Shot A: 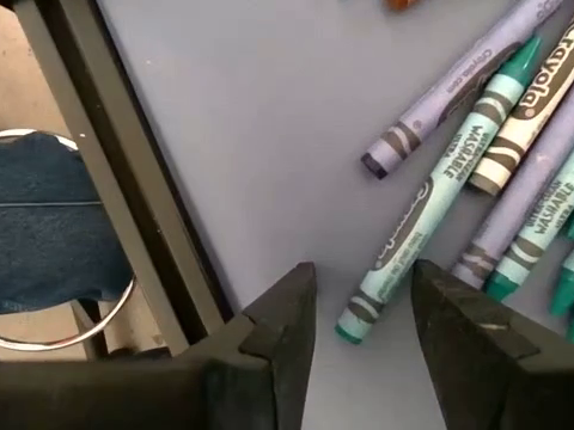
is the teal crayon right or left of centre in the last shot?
right

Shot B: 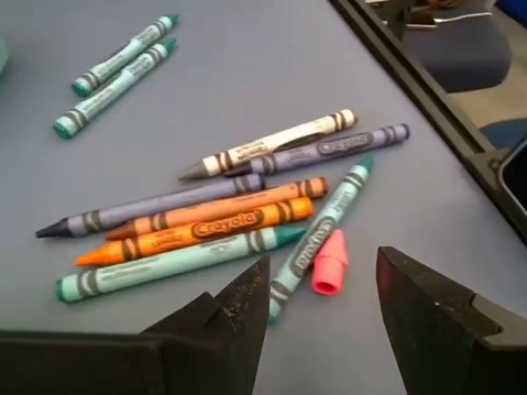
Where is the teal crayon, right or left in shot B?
left

